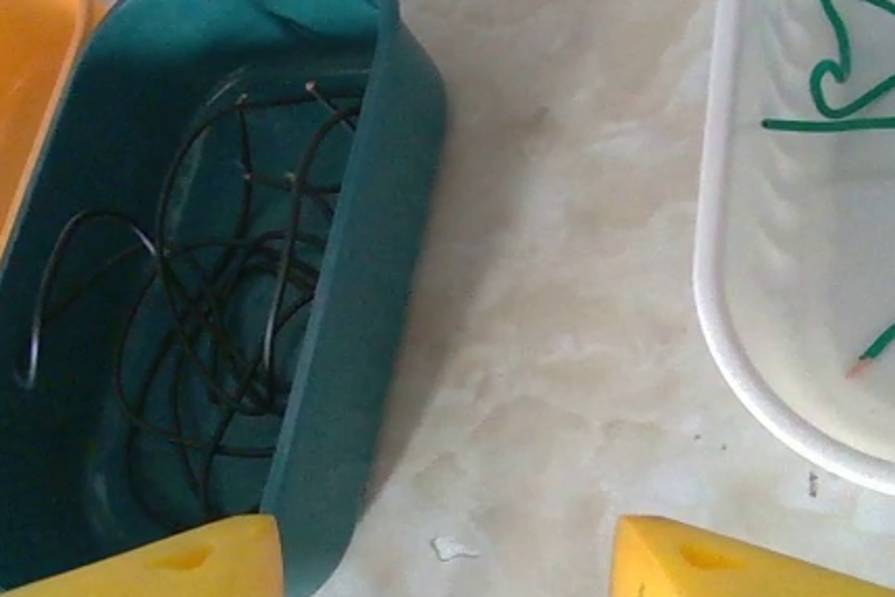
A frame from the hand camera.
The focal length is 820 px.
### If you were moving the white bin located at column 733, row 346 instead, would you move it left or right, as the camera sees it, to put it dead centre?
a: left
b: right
a

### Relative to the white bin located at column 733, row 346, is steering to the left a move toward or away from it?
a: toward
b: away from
b

